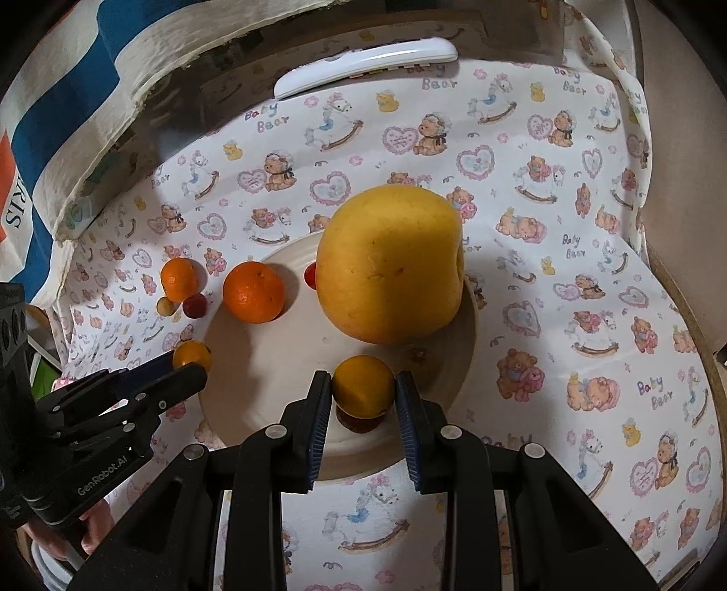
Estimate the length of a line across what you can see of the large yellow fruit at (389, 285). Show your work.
True span ≈ 7.8 cm
Opposite edges: (389, 185), (389, 343)
Span in the image = 343 - 185 = 158 px
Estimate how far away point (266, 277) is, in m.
0.20
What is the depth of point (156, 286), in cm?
30.3
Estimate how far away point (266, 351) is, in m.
0.20
